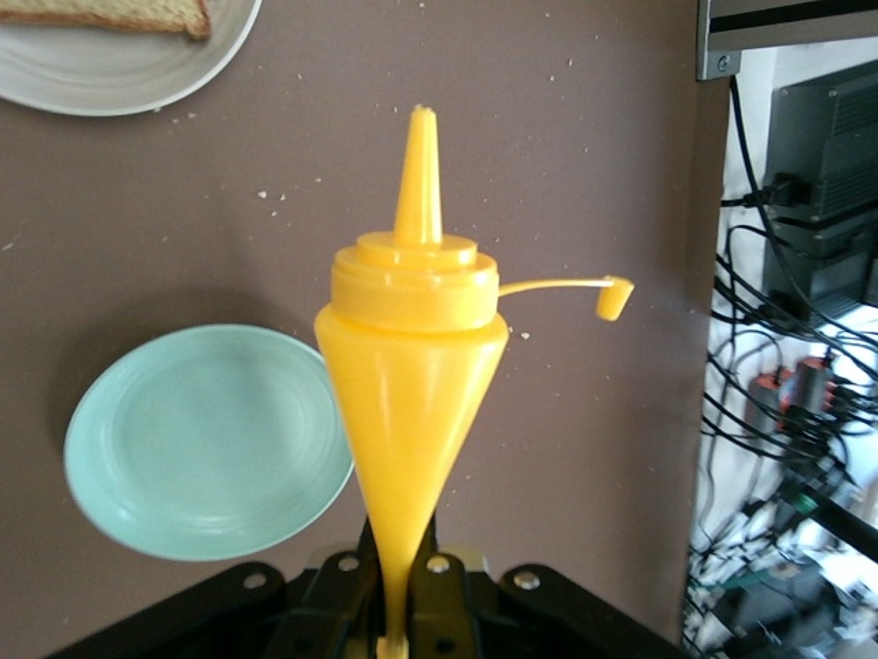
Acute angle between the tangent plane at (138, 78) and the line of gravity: 53 deg
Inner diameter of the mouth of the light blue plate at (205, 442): 181 millimeters
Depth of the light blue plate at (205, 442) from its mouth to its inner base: 22 millimeters
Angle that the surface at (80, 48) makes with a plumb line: 88 deg
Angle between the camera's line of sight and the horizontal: 59 deg
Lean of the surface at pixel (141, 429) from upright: 87 deg
